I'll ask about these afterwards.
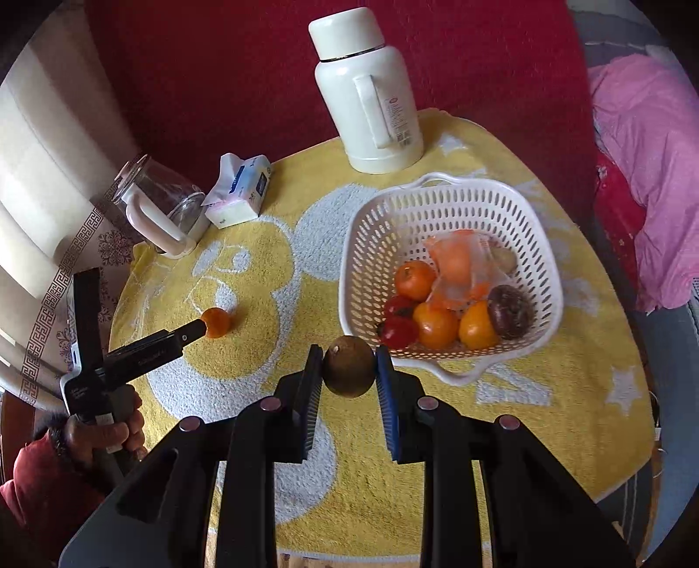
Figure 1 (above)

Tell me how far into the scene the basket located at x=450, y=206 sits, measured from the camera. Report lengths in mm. about 240 millimetres
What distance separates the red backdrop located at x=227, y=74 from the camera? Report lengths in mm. about 604 millimetres
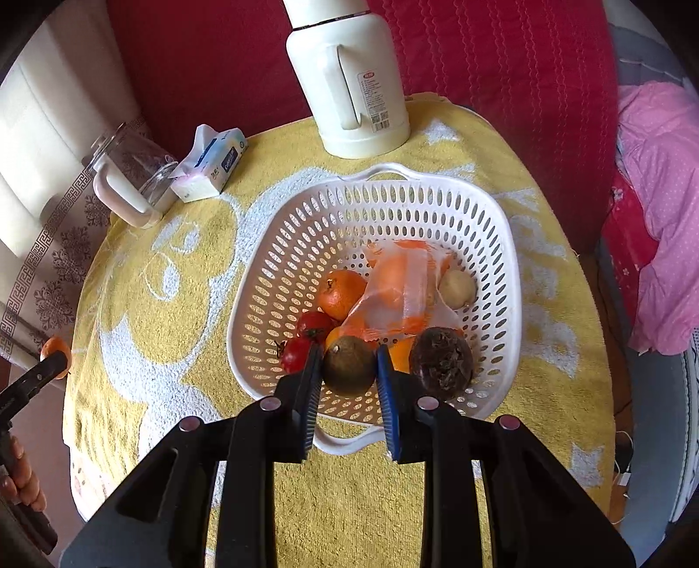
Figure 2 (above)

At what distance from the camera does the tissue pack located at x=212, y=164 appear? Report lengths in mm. about 336 millimetres
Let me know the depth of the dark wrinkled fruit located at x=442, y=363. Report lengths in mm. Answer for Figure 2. about 129 millimetres
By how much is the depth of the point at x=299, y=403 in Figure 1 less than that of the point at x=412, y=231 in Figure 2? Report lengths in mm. 131 millimetres
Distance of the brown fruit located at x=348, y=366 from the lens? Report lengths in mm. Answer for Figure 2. about 109 millimetres
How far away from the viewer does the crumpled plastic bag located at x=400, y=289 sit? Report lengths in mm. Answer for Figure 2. about 162 millimetres
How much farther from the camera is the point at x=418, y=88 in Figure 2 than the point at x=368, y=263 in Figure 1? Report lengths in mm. 344 millimetres
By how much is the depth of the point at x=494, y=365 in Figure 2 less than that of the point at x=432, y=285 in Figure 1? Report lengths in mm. 88 millimetres
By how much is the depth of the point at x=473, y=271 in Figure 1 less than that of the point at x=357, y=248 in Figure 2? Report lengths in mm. 31 millimetres
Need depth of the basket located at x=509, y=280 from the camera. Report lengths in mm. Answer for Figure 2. about 128 millimetres
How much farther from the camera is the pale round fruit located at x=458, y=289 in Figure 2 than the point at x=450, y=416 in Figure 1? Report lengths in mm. 95 millimetres
